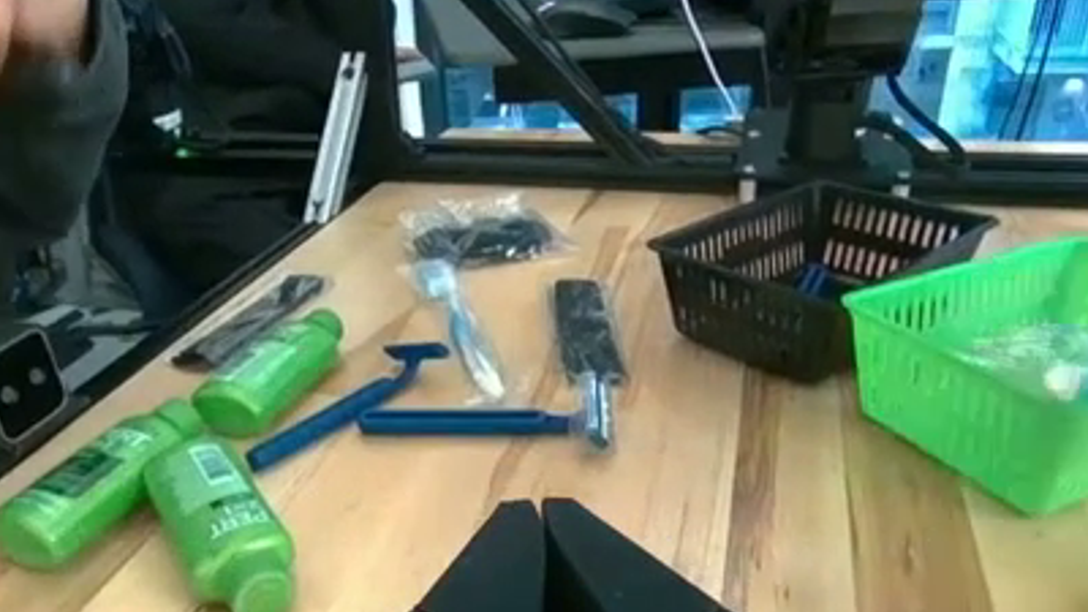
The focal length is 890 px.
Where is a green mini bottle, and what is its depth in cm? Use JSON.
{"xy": [281, 365], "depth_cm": 42.6}
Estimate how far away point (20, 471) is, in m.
0.395
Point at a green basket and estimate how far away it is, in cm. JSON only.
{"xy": [1021, 442], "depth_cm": 31.6}
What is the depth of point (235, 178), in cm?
82.0
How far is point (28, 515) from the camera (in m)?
0.327
